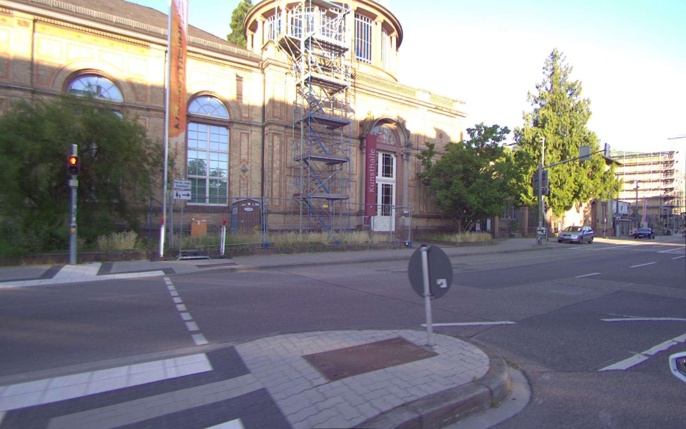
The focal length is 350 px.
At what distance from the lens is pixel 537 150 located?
123 feet

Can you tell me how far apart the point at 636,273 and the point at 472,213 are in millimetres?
15965

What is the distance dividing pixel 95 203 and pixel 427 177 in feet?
61.8

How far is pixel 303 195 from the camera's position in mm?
19443

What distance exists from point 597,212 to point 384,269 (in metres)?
51.3

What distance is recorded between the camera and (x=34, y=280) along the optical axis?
844 cm

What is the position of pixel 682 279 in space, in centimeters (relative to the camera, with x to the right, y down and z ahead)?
(912, 162, 953)

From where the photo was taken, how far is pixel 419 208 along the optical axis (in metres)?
25.7

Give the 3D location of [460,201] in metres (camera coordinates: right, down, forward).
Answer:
(7.49, -1.00, 23.00)

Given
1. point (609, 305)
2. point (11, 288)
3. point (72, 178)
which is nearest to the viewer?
point (609, 305)

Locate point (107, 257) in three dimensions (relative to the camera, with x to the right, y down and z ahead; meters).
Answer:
(-7.72, 1.25, 11.40)

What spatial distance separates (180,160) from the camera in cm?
1776

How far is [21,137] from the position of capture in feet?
34.4

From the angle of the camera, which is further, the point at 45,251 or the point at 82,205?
the point at 82,205

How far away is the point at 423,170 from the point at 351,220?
20.1 feet

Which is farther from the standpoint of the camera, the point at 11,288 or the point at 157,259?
the point at 157,259

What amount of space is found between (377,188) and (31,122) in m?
17.6

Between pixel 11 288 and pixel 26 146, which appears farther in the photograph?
pixel 26 146

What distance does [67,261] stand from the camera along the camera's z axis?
422 inches

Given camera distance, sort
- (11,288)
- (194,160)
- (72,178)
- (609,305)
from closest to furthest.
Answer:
(609,305) < (11,288) < (72,178) < (194,160)

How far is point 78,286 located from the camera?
7838mm

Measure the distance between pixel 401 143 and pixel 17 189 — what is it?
19.8 m

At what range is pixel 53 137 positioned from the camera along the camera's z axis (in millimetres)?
10738
